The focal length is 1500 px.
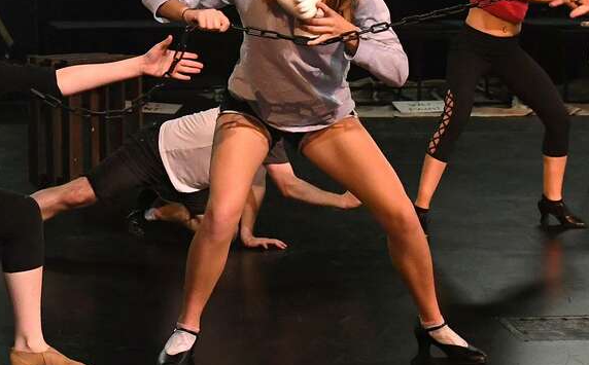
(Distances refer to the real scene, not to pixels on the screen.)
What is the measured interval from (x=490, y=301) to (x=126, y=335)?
49.2 inches

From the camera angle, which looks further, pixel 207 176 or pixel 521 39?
pixel 521 39

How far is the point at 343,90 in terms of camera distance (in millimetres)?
4055

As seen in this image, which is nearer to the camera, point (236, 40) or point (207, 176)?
point (207, 176)

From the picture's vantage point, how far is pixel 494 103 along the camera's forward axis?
11299mm

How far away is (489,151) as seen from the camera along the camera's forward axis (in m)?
8.84

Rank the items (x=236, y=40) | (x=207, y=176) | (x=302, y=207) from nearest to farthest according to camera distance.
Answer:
1. (x=207, y=176)
2. (x=302, y=207)
3. (x=236, y=40)

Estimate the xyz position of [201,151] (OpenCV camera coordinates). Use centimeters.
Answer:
(-34, -11, 553)

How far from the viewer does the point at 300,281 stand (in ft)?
17.5

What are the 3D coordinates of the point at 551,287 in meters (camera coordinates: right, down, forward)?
(0.90, 0.37, 5.22)

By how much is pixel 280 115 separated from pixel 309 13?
38 cm

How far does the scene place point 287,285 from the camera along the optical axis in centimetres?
527

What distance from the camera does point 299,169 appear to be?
8175 mm

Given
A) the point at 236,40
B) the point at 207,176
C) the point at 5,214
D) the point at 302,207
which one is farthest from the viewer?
the point at 236,40

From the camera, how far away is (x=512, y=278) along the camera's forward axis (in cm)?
538

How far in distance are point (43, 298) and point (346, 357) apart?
50.1 inches

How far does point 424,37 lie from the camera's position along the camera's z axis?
36.2 feet

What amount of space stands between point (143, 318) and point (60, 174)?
2729mm

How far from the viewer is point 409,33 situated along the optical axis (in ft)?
37.3

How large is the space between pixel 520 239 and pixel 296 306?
152cm

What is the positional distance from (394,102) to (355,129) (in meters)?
7.10

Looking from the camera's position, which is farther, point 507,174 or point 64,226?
point 507,174

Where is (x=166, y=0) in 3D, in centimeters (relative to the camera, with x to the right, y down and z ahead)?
(-34, -48, 395)
